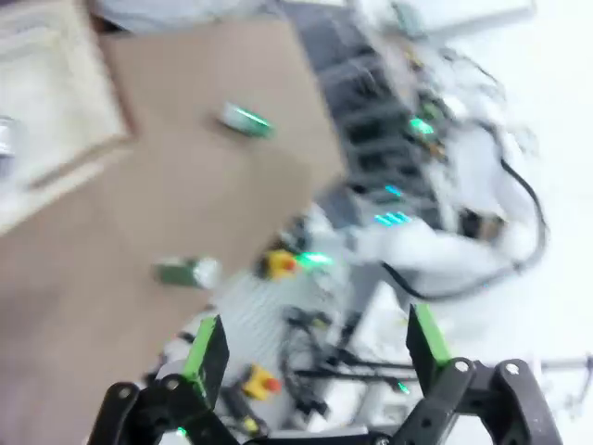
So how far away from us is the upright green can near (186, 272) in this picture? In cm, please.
51.4 centimetres
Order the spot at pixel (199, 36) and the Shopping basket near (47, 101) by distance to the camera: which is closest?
The Shopping basket near (47, 101)
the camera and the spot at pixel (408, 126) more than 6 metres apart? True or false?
False
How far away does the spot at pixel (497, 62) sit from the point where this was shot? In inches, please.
126.6 inches
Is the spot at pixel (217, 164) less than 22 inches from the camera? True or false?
False
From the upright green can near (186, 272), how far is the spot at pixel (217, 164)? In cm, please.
29.1 centimetres
